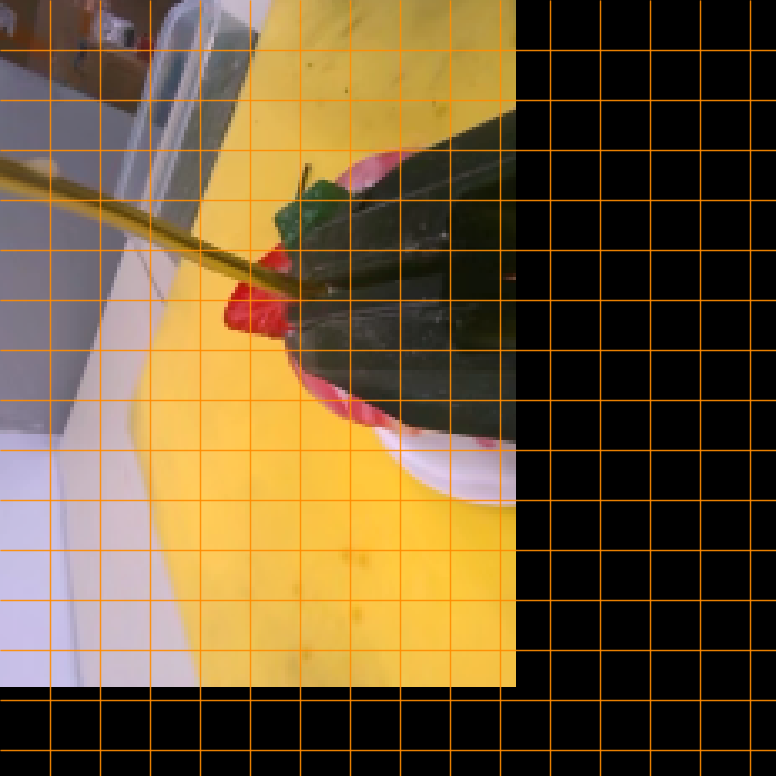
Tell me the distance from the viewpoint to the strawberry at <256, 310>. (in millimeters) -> 143 mm
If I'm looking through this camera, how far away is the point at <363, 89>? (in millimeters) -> 267 mm
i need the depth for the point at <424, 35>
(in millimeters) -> 235 mm
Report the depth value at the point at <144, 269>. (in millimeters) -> 592 mm
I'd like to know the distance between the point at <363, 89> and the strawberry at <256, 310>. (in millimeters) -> 188 mm
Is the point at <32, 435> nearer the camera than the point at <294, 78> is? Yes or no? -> no
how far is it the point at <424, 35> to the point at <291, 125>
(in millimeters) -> 106 mm
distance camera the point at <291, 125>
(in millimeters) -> 324 mm
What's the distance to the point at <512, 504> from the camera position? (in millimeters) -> 152 mm
